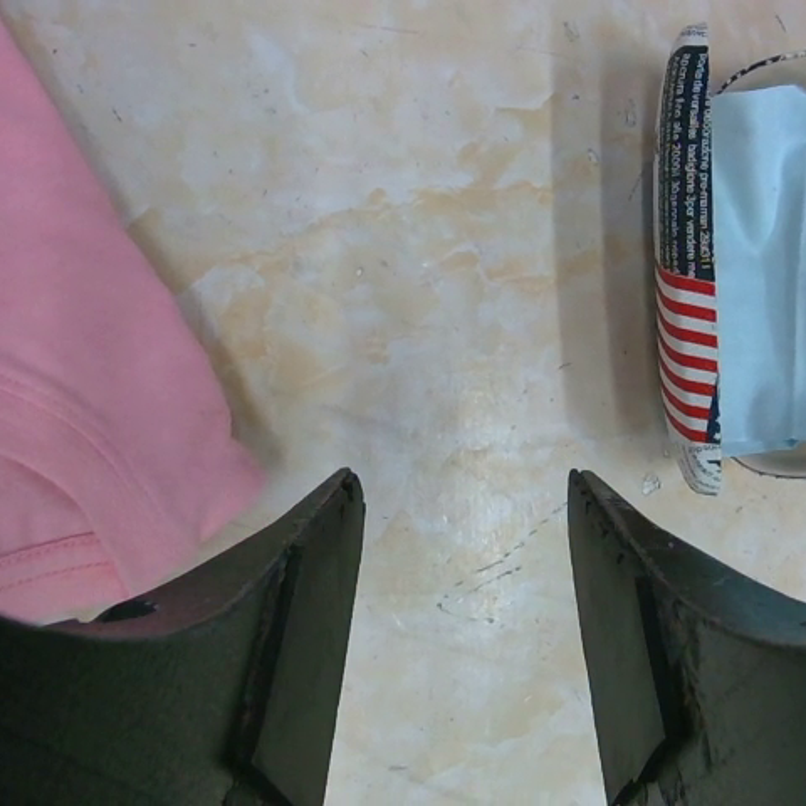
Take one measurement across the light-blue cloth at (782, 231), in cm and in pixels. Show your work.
True size ~ 13.2 cm
Endpoints: (781, 88), (785, 447)
Size in pixels = sqrt((785 - 781)**2 + (447 - 88)**2) = 359 px
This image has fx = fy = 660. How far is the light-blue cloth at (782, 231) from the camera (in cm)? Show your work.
Depth = focal length * true size / size in pixels = 660 * 13.2 / 359 = 24.3 cm
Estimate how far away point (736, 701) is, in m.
0.057
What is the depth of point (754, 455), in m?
0.258
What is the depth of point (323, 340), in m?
0.215
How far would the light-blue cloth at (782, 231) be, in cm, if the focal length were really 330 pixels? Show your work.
Depth = focal length * true size / size in pixels = 330 * 13.2 / 359 = 12.1 cm
